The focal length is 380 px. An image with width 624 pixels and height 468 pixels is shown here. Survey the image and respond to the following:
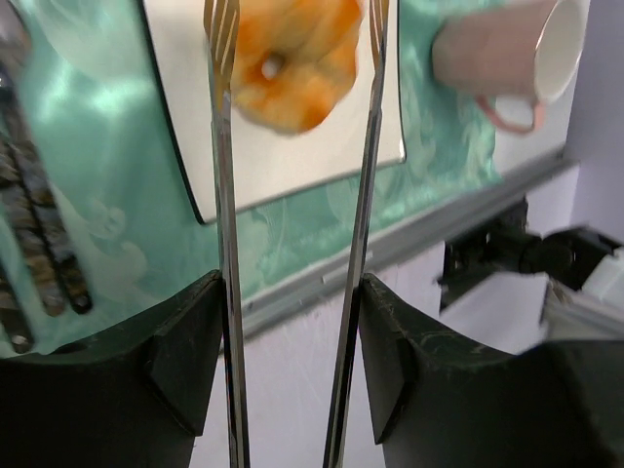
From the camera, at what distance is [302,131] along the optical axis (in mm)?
297

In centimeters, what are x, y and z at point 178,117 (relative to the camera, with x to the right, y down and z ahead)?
(-8.2, -7.8, 24.8)

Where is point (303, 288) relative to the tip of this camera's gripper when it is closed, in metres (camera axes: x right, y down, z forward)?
(0.004, 0.033, 0.228)

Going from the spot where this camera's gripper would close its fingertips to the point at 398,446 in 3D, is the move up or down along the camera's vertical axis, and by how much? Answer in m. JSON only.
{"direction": "down", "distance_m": 0.030}

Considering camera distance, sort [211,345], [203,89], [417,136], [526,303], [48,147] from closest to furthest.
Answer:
[211,345]
[48,147]
[203,89]
[417,136]
[526,303]

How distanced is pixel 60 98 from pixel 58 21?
1.57 inches

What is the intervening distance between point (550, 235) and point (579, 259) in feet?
0.14

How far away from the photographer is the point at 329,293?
0.40 m

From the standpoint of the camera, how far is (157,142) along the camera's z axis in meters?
0.26

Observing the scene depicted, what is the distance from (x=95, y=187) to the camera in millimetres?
243

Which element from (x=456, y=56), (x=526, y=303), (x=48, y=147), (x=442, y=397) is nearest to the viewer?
(x=442, y=397)

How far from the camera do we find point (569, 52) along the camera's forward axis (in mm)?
344

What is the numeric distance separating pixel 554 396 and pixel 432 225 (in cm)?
46.2

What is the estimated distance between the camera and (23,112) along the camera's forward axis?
210 mm

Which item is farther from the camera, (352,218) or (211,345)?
(352,218)

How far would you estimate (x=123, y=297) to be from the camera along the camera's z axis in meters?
0.28

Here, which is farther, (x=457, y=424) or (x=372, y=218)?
(x=372, y=218)

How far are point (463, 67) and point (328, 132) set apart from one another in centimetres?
15.0

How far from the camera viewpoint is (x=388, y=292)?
119mm

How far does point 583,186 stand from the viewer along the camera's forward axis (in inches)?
27.55

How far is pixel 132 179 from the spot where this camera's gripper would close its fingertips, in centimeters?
16.1

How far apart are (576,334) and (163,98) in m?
0.91

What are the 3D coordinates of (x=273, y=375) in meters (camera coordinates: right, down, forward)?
(-0.031, 0.140, 0.387)

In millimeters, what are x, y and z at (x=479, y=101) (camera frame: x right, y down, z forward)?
(182, -141, 395)

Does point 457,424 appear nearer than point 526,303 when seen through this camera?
Yes

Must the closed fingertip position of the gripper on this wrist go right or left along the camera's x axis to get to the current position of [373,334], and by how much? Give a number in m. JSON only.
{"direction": "right", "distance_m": 0.026}

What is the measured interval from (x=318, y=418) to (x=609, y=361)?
0.47m
